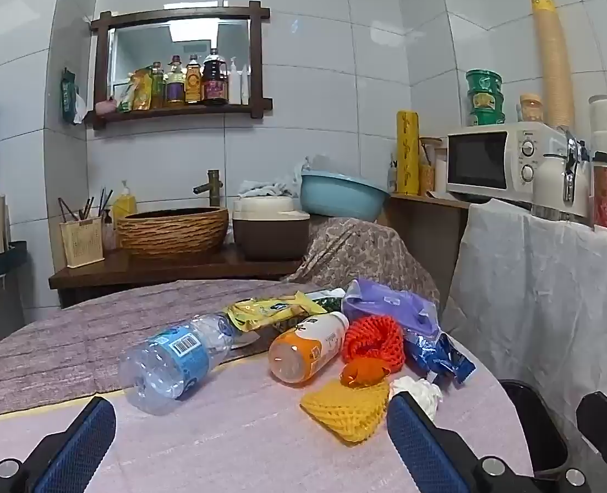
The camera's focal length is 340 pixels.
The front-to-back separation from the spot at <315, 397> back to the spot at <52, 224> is 535 mm.
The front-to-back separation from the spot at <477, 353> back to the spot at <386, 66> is 629 mm.
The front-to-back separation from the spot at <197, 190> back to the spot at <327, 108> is 225 mm.
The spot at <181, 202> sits 1323 mm from the camera.
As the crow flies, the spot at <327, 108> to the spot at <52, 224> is 1183 mm.
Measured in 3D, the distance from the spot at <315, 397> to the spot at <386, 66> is 1585 mm.
